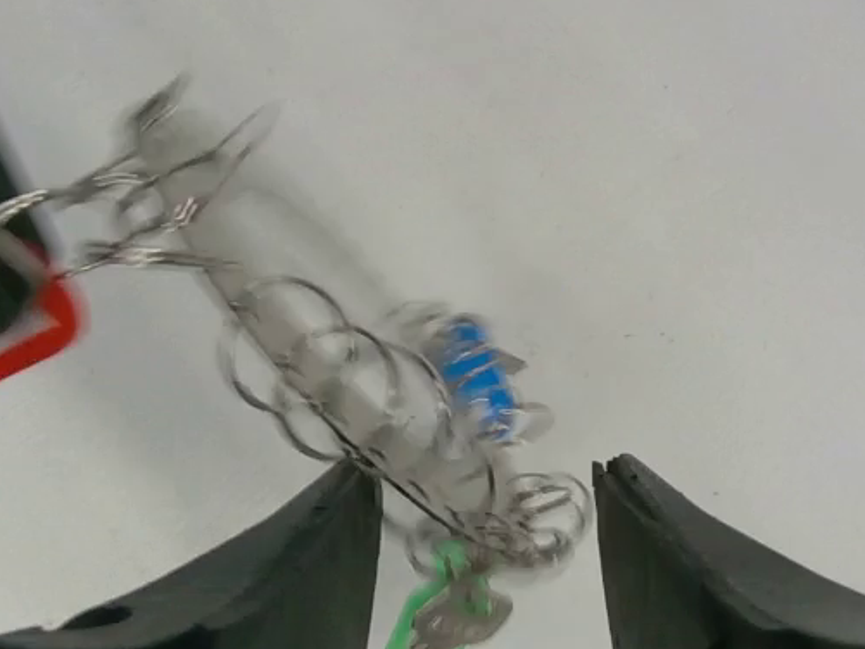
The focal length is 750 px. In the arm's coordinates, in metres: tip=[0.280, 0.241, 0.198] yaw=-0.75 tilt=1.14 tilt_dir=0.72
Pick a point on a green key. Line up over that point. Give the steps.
Green key: pixel (401, 637)
Spot straight below the gripper: (407, 526)
Error right in the picture ≈ -0.001 m
Error up in the picture ≈ -0.046 m
Picture right, in the arm's axes = (cos(yaw), sin(yaw)) = (cos(-0.75), sin(-0.75)) = (0.732, -0.682)
Picture up, in the arm's axes = (-sin(yaw), cos(yaw)) = (0.682, 0.732)
Move = error right × picture right + error up × picture up = -0.001 × (0.732, -0.682) + (-0.046) × (0.682, 0.732) = (-0.032, -0.033) m
New position = tip + move = (0.280, 0.241) + (-0.032, -0.033) = (0.248, 0.208) m
Length of the move = √((-0.032)² + (-0.033)²) = 0.046 m
Lined up before the move (within 0.02 m)? 0.046 ≥ 0.02, so no
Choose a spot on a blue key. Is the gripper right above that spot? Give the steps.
Blue key: pixel (475, 375)
Spot straight below the gripper: (407, 526)
Error right in the picture ≈ 0.029 m
Error up in the picture ≈ 0.070 m
Picture right, in the arm's axes = (cos(yaw), sin(yaw)) = (cos(-0.75), sin(-0.75)) = (0.732, -0.682)
Picture up, in the arm's axes = (-sin(yaw), cos(yaw)) = (0.682, 0.732)
Move = error right × picture right + error up × picture up = 0.029 × (0.732, -0.682) + 0.070 × (0.682, 0.732) = (0.069, 0.031) m
New position = tip + move = (0.280, 0.241) + (0.069, 0.031) = (0.349, 0.272) m
Length of the move = √(0.069² + 0.031²) = 0.076 m
Lined up (within 0.02 m)? 0.076 ≥ 0.02, so no
